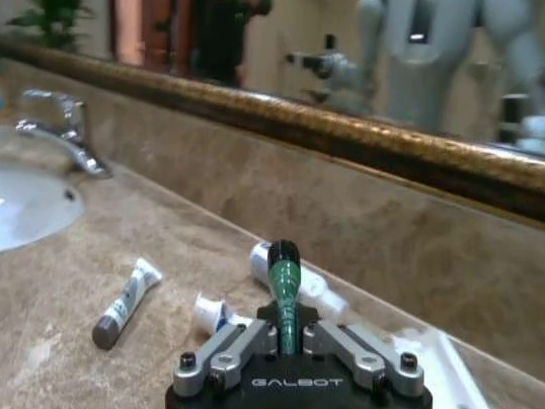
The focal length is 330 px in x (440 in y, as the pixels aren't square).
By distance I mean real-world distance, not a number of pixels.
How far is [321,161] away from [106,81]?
56.6cm

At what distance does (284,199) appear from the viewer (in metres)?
0.522

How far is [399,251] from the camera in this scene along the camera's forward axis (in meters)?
0.428

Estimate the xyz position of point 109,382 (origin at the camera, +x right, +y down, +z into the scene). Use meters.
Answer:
(-0.144, 0.118, 0.287)

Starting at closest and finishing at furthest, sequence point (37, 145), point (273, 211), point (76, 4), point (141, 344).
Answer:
point (141, 344), point (273, 211), point (37, 145), point (76, 4)

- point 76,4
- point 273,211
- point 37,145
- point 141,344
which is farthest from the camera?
point 76,4

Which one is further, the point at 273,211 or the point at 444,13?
the point at 444,13

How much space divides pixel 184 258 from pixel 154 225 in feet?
0.352

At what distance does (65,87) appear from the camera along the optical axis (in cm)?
88.4

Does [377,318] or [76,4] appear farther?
[76,4]

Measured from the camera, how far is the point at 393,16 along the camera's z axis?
1.155 metres

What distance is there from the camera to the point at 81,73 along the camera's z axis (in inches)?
32.15

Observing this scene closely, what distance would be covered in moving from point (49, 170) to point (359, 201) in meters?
0.683

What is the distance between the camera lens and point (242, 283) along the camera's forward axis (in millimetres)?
444

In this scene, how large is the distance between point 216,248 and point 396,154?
27.9 cm

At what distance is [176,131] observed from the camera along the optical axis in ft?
2.128

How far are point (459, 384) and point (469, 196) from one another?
16.2cm

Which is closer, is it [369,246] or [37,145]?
[369,246]

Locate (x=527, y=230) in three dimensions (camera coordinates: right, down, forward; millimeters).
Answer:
(269, 21, 348)

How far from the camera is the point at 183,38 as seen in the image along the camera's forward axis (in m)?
1.645

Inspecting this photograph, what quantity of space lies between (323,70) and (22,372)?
3.412ft

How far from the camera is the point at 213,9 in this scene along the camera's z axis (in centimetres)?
159.8

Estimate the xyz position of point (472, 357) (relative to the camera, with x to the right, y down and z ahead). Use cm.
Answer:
(23.1, 13.3, 38.0)
